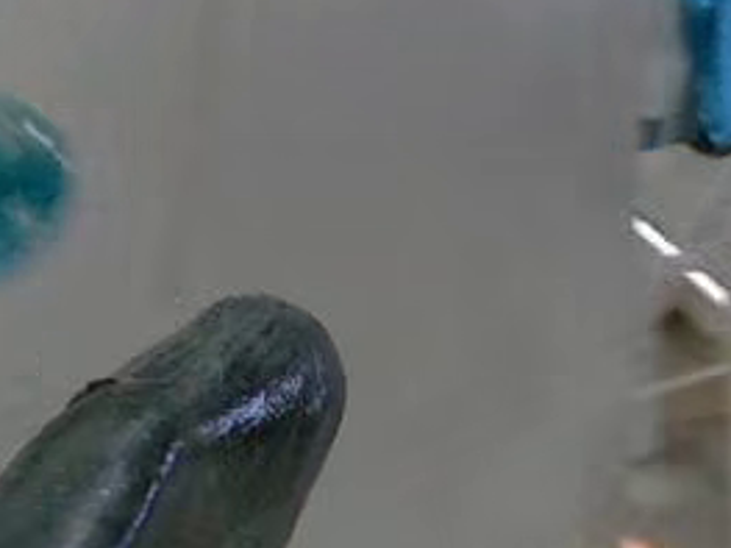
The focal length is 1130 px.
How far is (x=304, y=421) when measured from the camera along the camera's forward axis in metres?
0.094

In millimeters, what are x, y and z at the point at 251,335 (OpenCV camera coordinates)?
(-9, 5, 94)

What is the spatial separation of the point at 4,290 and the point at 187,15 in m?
0.117

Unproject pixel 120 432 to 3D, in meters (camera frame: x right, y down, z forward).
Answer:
(-0.015, 0.010, 0.076)

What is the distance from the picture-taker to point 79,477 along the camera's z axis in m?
0.072

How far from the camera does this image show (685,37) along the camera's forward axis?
107.2 centimetres

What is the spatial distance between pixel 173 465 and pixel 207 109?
1.257 feet

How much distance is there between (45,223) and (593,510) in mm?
503

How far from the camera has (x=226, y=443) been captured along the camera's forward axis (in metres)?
0.081

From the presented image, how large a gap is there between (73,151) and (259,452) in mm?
347

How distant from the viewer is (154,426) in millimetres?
76

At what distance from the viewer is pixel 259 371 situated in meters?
0.090

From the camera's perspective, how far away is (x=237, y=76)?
452 mm

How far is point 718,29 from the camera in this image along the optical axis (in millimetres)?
1056

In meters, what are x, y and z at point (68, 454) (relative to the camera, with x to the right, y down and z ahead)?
(-0.019, 0.012, 0.076)

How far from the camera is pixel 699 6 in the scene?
41.38 inches
